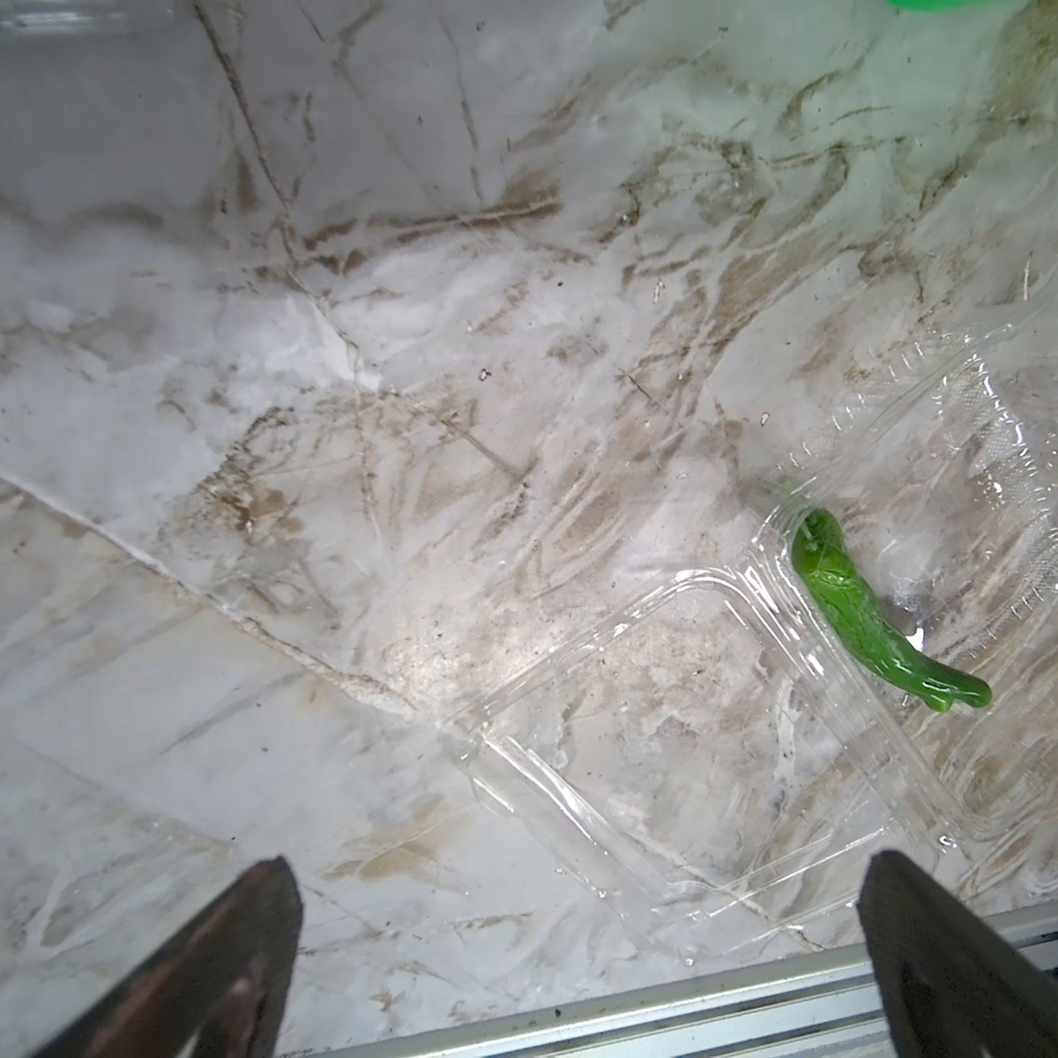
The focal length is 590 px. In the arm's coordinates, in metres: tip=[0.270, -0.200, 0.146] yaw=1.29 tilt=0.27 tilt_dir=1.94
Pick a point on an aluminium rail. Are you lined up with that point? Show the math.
Aluminium rail: pixel (661, 1000)
Spot straight below the gripper: (506, 581)
Gap right in the picture ≈ 0.070 m
Gap up in the picture ≈ -0.219 m
Picture right, in the arm's axes = (cos(yaw), sin(yaw)) = (cos(1.29), sin(1.29)) = (0.277, 0.961)
Picture up, in the arm's axes = (-sin(yaw), cos(yaw)) = (-0.961, 0.277)
Move = gap right * picture right + gap up * picture up = 0.070 * (0.277, 0.961) + (-0.219) * (-0.961, 0.277) = (0.230, 0.007) m
Goal = tip + move = (0.270, -0.200) + (0.230, 0.007) = (0.500, -0.193) m
Distance to move = sqrt(0.230^2 + 0.007^2) = 0.230 m
Lined up (within 0.02 m)? 0.230 >= 0.02, so no
